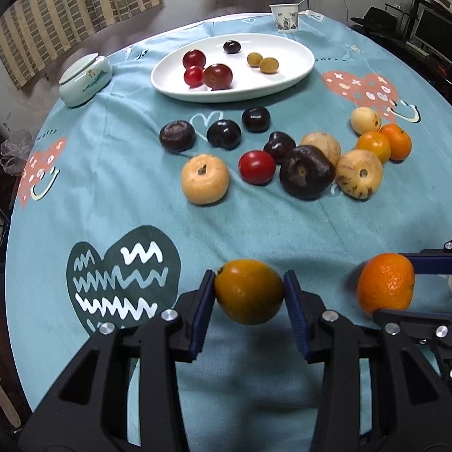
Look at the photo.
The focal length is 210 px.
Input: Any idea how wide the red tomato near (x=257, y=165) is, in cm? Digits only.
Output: 3.3
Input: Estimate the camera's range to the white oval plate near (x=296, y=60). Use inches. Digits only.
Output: 10.7
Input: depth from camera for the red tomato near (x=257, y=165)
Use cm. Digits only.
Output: 18.0
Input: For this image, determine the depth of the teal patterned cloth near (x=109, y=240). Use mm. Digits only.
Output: 176
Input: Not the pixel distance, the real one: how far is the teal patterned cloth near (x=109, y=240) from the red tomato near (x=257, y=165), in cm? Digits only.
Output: 15.9
